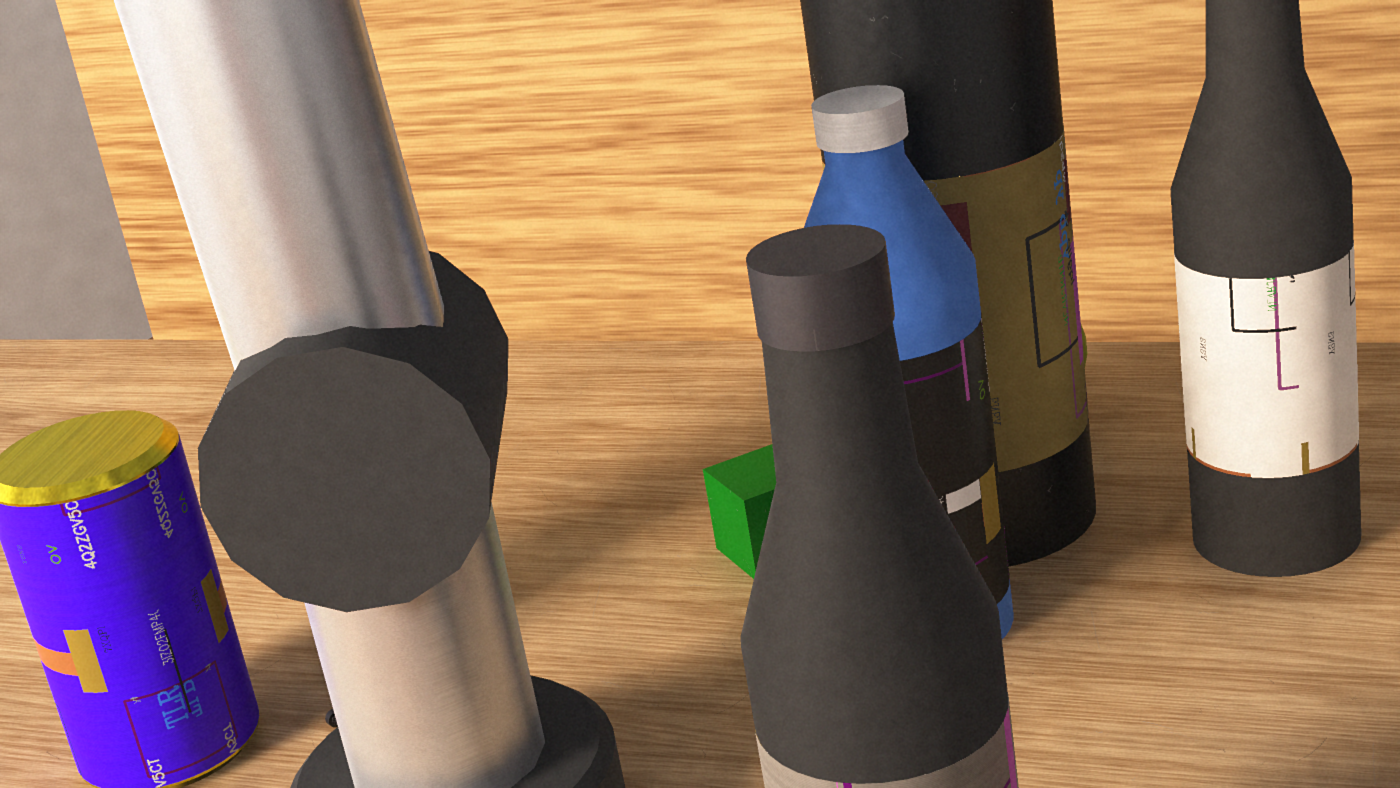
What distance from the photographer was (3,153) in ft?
10.447

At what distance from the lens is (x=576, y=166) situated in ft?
4.005

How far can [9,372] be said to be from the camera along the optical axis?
1.118 meters

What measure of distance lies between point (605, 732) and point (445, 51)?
67.8cm

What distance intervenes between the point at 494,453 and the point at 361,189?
0.274ft

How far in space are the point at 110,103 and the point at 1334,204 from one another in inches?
35.52

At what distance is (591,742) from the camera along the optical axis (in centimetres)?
62.5

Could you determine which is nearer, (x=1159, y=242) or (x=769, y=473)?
(x=769, y=473)

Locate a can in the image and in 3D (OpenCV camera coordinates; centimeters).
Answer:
(125,600), at (-19.1, 6.9, 66.8)

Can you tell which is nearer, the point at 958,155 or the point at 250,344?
the point at 250,344

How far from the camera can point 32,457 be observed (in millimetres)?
678

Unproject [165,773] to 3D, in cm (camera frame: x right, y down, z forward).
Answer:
(-18.5, 13.1, 69.5)

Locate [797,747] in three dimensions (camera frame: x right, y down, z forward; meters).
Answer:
(0.022, 0.079, 0.451)

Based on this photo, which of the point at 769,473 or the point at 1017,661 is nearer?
the point at 1017,661

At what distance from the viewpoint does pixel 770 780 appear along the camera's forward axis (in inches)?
18.43

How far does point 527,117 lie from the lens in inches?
47.96

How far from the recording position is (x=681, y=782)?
658mm

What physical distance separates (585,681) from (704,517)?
12.3 centimetres
